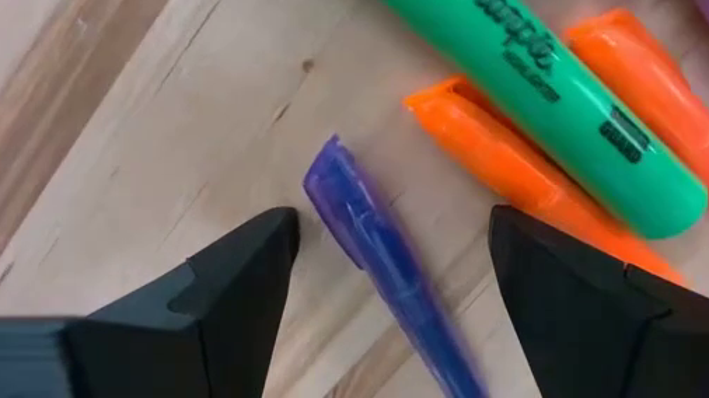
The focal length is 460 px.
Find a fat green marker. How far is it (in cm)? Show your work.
Pixel: (521, 48)
Edge pixels: (465, 73), (526, 7)
Size in the image = √((526 - 465)² + (73 - 7)²) = 90 px
Actual size ≈ 1.5 cm
Depth = focal length × actual size / size in the image = 460 × 1.5 / 90 = 7.7 cm
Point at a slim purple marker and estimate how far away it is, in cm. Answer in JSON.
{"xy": [383, 265], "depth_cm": 9.0}
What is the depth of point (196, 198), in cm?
8.9
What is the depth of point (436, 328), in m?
0.096
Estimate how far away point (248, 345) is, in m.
0.075
